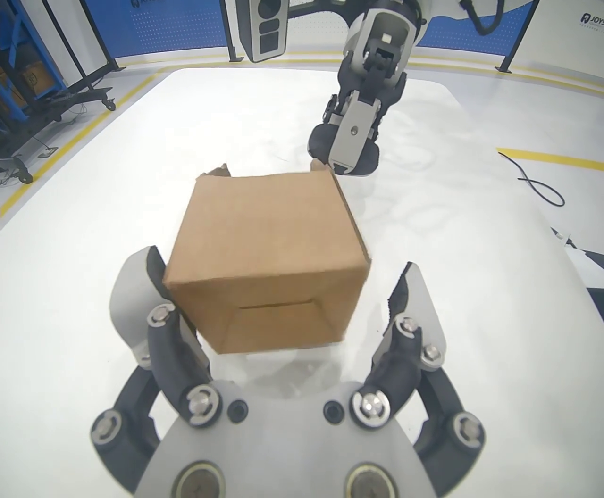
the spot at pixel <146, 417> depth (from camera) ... 2.8 inches
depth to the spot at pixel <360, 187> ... 10.0 inches
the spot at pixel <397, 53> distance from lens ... 5.6 inches
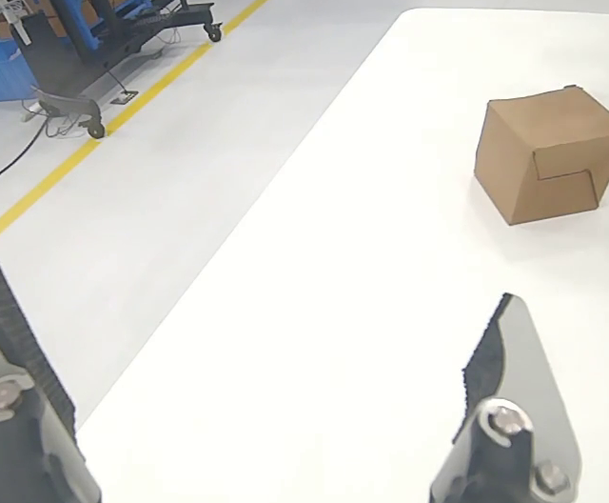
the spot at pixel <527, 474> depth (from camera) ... 3.1 inches
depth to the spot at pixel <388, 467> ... 11.4 inches
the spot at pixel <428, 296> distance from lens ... 15.1 inches
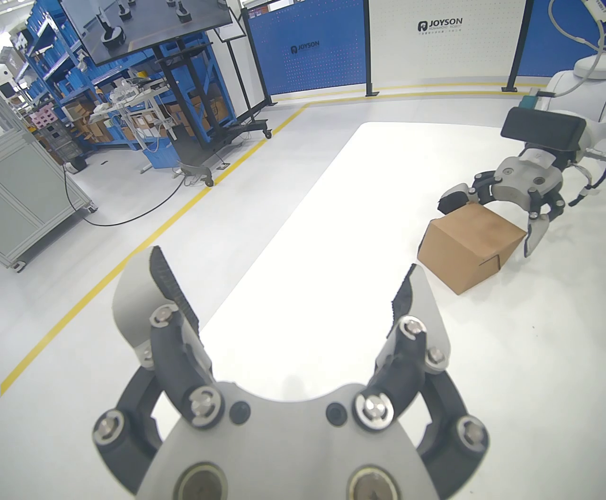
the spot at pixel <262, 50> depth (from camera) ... 116.4 inches
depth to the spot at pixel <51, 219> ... 82.3 inches
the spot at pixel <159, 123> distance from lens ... 87.4 inches
